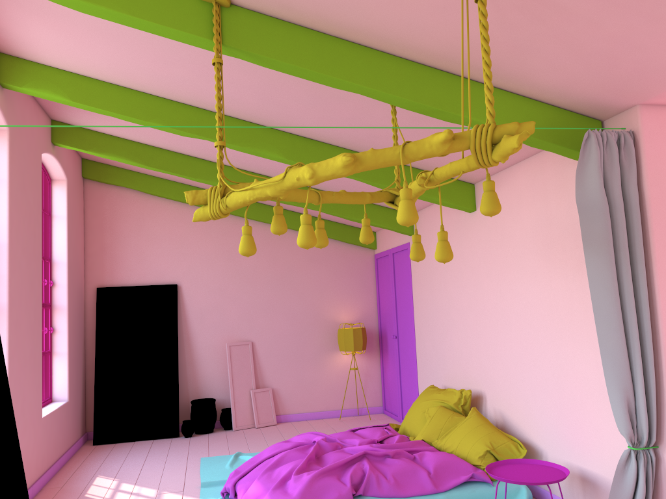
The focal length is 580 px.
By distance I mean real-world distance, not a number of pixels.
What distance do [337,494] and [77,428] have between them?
4.86m

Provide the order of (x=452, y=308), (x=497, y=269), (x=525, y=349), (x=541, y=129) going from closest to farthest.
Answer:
(x=541, y=129) → (x=525, y=349) → (x=497, y=269) → (x=452, y=308)

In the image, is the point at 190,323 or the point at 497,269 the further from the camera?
the point at 190,323

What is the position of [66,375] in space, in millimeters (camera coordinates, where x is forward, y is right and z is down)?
(7396, -3415, 1528)

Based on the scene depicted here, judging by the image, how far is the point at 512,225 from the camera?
526 centimetres

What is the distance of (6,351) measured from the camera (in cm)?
518

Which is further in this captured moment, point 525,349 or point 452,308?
point 452,308

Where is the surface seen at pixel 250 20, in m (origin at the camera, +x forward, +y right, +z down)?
(3.55, -0.51, -1.45)

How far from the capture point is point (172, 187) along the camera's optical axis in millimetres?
8801

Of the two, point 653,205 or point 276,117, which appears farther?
point 276,117

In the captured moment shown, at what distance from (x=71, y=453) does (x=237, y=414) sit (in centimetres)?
226

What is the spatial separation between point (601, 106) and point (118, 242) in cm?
703

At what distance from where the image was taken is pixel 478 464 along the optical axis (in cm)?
496

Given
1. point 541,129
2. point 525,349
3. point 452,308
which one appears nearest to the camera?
point 541,129

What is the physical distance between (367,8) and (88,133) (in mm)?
4831

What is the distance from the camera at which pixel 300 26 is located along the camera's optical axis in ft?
11.9

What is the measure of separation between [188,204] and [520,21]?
22.0 feet

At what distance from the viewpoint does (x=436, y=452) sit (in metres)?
5.10

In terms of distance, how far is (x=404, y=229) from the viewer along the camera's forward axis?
7702 millimetres

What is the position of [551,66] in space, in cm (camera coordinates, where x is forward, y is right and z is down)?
(348, 132, -115)

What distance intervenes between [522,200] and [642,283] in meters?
1.64

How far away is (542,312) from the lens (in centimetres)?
483

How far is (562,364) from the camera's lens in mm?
4584
